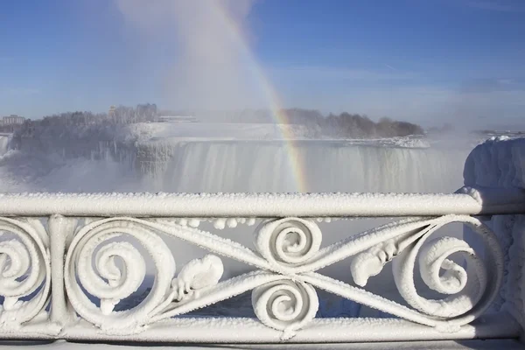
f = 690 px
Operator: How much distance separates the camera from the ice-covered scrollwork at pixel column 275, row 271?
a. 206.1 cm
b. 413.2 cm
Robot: a
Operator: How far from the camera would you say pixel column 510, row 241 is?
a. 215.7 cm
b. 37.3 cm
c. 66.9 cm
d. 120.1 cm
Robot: a
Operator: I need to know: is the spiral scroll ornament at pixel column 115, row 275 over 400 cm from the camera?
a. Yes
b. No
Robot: b
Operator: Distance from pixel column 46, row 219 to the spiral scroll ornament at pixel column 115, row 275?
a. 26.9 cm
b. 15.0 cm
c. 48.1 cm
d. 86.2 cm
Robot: a
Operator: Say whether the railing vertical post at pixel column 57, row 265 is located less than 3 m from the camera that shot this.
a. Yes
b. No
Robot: a
